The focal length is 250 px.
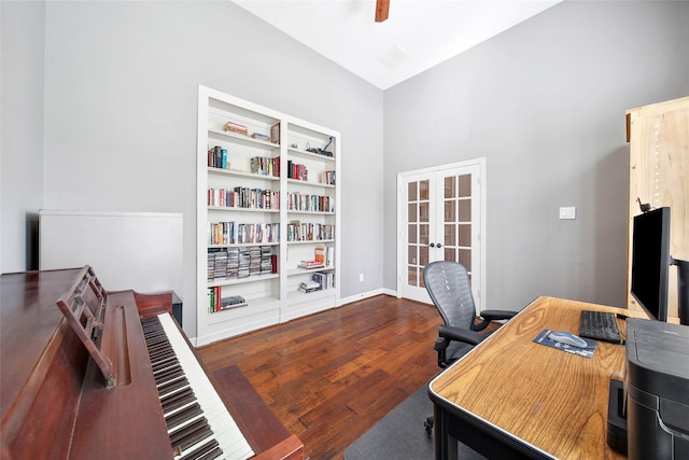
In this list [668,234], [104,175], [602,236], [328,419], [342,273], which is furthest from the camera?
[342,273]

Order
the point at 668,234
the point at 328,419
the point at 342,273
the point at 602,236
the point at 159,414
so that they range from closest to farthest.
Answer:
the point at 159,414, the point at 668,234, the point at 328,419, the point at 602,236, the point at 342,273

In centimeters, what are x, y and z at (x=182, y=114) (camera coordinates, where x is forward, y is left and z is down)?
(230, 149, -106)

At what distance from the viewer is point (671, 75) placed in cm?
204

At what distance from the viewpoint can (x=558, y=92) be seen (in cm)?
258

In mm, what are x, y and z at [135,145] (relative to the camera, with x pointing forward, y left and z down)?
(2076, 1743, -699)

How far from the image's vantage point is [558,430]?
583 millimetres

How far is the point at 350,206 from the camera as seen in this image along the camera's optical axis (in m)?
3.73

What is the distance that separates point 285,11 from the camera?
8.73 feet

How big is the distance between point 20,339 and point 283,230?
7.82 ft

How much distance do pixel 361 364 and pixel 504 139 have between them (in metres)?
2.93

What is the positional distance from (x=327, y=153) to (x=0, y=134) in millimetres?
2756

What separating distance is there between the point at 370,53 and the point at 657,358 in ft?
12.7

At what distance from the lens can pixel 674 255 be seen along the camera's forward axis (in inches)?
60.9

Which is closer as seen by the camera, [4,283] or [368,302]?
[4,283]

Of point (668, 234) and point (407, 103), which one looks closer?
point (668, 234)

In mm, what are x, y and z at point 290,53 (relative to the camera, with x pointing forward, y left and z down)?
(3031, 661, -2146)

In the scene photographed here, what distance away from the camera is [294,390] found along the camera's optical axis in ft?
5.73

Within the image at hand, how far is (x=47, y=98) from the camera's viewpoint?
5.70ft

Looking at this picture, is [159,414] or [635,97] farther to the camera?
[635,97]

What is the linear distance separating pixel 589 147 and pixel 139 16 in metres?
4.19

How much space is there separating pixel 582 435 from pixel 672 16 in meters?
3.38

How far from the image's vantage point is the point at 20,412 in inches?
13.6
